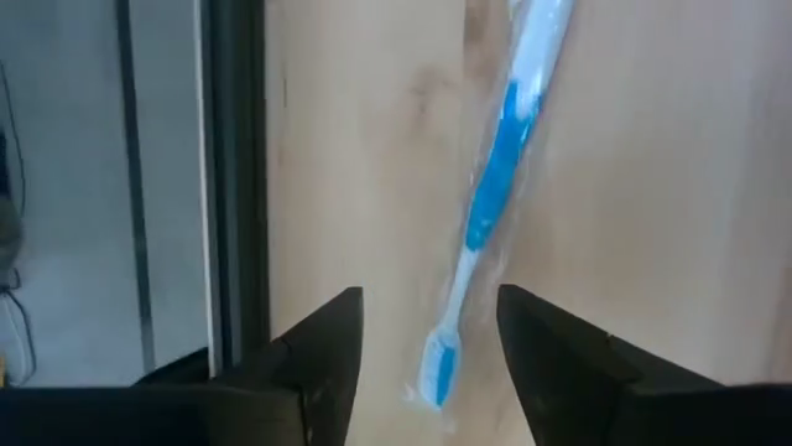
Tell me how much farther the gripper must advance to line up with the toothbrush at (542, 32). Something like 0.053 metres.
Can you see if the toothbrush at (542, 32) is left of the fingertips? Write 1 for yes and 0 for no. 0
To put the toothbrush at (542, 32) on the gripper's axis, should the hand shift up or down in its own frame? It's up in the gripper's frame.
